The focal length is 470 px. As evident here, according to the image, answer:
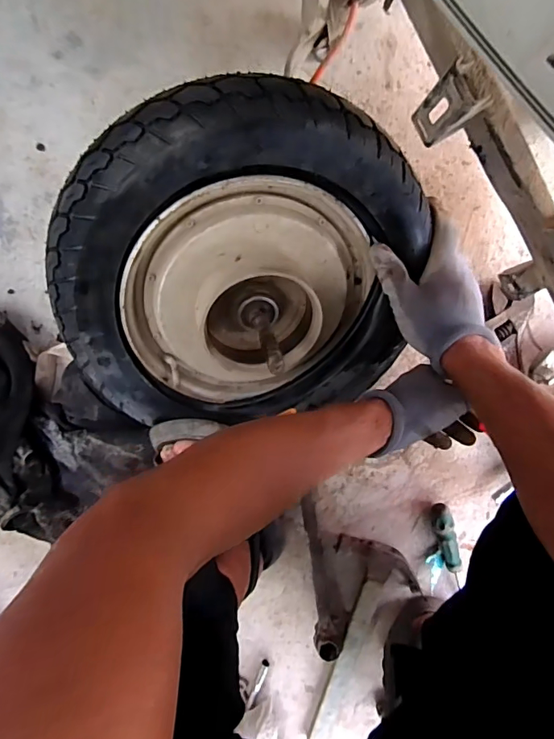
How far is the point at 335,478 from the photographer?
64.6cm

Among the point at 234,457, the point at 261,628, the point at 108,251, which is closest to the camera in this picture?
the point at 234,457

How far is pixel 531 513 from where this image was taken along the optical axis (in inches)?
14.38

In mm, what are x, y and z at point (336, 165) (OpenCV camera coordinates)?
(52, -181, 415)

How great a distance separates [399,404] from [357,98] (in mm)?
404

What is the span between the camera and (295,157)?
1.324ft

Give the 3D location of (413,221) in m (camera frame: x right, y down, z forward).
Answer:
(0.129, -0.140, 0.443)

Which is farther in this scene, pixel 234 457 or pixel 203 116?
pixel 203 116

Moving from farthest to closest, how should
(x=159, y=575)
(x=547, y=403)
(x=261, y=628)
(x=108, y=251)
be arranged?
(x=261, y=628) → (x=108, y=251) → (x=547, y=403) → (x=159, y=575)

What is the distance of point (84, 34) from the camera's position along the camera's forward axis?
23.41 inches

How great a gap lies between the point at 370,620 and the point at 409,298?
18.32 inches

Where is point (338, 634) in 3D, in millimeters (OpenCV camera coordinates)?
(86, 371, 655)

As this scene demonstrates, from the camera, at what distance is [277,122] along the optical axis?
0.383 meters

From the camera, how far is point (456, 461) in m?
0.628

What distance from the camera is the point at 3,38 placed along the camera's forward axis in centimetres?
60.4

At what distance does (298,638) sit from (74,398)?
18.18 inches

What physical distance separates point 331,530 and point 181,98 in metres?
0.543

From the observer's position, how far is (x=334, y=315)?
1.702ft

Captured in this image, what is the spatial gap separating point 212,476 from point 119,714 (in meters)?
0.134

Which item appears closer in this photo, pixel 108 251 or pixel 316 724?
pixel 108 251

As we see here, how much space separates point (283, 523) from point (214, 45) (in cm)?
62.9

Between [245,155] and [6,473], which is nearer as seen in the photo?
[245,155]

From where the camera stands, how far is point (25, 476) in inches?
24.22
